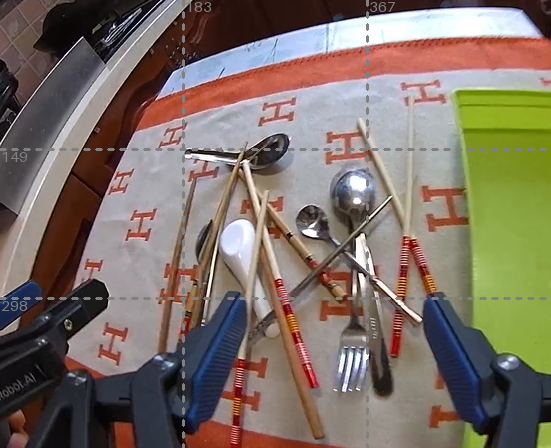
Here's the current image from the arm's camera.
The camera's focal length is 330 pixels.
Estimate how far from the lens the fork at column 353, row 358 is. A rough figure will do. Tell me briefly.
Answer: Roughly 8 inches from the viewpoint.
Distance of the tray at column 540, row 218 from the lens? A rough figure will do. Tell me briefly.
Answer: Approximately 8 inches.
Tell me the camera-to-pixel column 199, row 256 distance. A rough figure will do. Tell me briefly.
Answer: It's 12 inches away.
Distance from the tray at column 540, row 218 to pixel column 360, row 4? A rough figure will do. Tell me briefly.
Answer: approx 38 inches
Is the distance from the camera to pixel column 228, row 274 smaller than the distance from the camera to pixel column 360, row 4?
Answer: Yep.
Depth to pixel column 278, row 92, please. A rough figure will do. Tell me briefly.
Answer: About 16 inches from the camera.
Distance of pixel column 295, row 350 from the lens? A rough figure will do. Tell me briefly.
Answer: I'd say 9 inches.
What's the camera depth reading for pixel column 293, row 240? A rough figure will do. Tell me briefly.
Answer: Its depth is about 11 inches.
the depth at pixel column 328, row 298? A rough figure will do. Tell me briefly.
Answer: Approximately 10 inches.
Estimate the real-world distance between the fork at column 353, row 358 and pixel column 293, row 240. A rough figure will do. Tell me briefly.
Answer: I'd say 4 inches.
